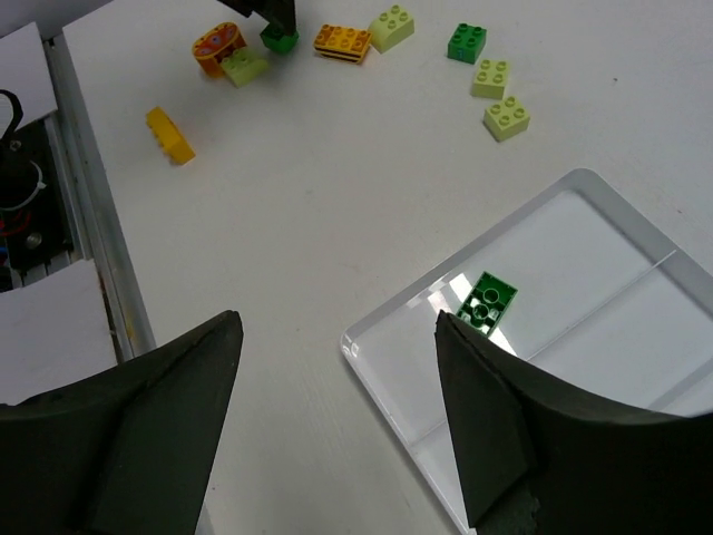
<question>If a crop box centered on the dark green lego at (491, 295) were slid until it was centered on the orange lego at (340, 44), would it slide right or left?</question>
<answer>left</answer>
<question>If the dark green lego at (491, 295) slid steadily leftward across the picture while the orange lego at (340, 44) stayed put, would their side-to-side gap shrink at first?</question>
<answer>yes</answer>
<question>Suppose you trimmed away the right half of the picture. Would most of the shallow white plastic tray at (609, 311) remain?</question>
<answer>no</answer>
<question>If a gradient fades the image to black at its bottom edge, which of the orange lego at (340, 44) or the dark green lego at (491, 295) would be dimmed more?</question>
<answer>the dark green lego</answer>
